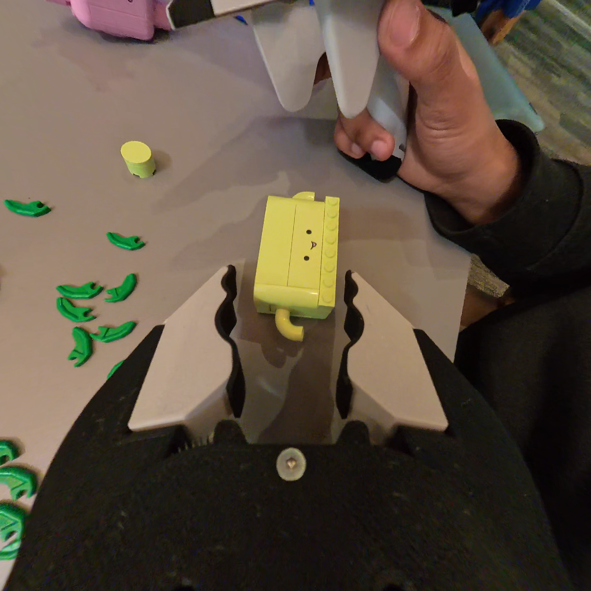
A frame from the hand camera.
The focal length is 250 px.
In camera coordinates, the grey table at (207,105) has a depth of nineteen centimetres.
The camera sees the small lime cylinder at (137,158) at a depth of fifteen centimetres.
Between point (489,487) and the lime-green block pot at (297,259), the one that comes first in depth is point (489,487).
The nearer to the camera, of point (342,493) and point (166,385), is point (342,493).
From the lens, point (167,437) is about six centimetres away.
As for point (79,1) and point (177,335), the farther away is point (79,1).
